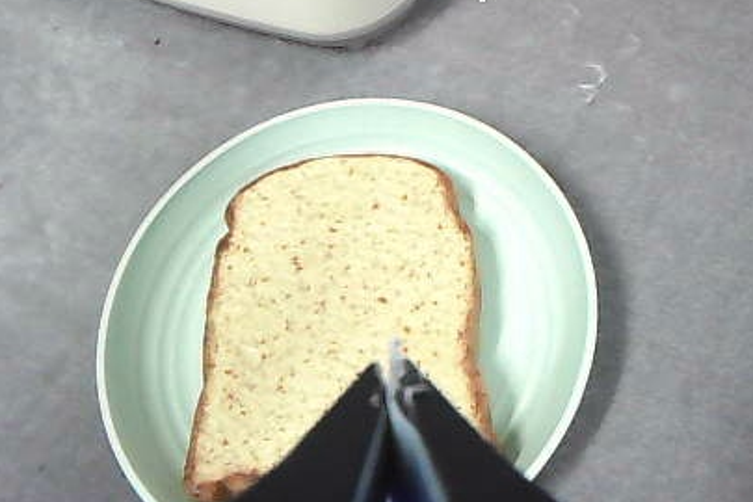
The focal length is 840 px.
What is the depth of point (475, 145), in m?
0.362
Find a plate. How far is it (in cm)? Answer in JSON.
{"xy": [532, 248], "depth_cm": 34.7}
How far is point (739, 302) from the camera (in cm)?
32.6
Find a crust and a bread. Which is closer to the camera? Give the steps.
Crust: at (198, 493), depth ≈ 30.8 cm
Bread: at (346, 257), depth ≈ 34.5 cm
Comparison: 30.8 < 34.5
Closer: crust
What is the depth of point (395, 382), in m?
0.120
